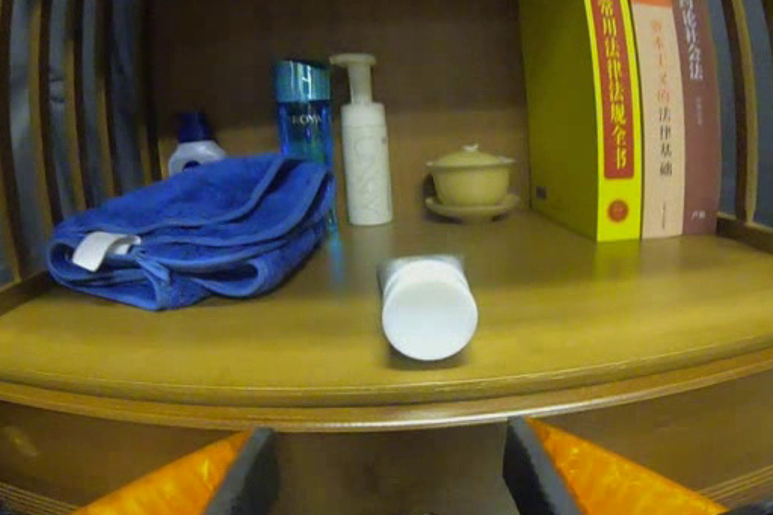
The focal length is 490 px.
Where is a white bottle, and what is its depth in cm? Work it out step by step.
Pixel: (426, 307)
Opposite edges: (381, 309), (477, 309)
Apparent span = 477 - 381 = 96 px
Physical span ≈ 3.6 cm
Distance = focal length * physical span / apparent span = 490 * 3.6 / 96 = 18.4 cm
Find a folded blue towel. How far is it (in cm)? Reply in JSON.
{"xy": [195, 231], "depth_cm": 27.0}
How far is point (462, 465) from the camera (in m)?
0.164
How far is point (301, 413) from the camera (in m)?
0.171
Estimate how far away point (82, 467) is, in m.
0.171
